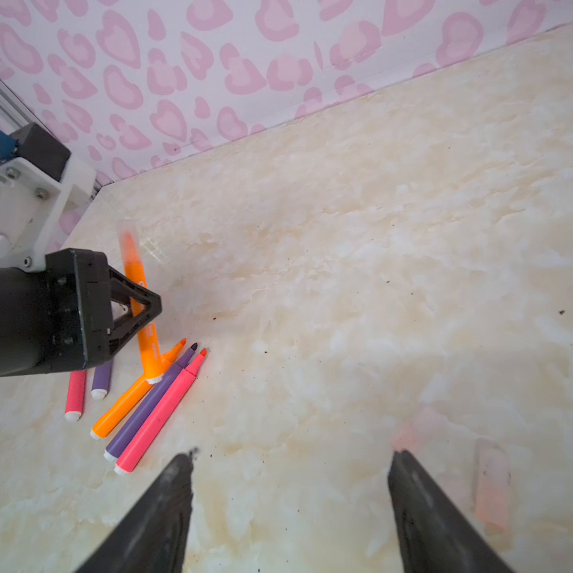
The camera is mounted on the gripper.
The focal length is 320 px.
1. Would someone who claims the bare orange pen at 117,412 lies right of the image centre be mistaken?
yes
2. Once the photo is flipped top to bottom, which side of the frame holds the bare orange pen at 117,412, left or right?
left
